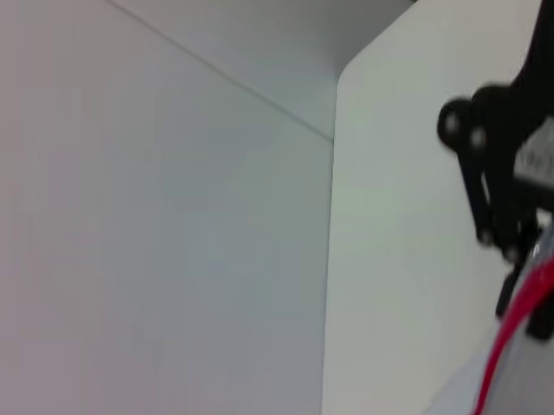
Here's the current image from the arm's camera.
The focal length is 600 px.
Input: 40 centimeters: is the spot at 214,200 farther than that from the camera?
Output: Yes.
Input: how much farther is the spot at 345,216 compared to the spot at 153,333
Output: 11.5 centimeters.
Input: Ranking the spot at 48,3 and the spot at 200,56 by distance from the camera, which comes out farther?
Output: The spot at 200,56.
Input: Please tell me the depth of the spot at 28,164 as seen from the camera.
Output: 41.7 centimeters.
Input: Depth reading at the spot at 325,310?
Output: 54.4 centimeters.
Input: Estimate how far the spot at 200,56 lies from the spot at 48,3 in the physical scene.
Output: 13.3 centimeters.
Input: The spot at 28,164 is how far from the spot at 214,200?
Output: 15.0 centimeters.
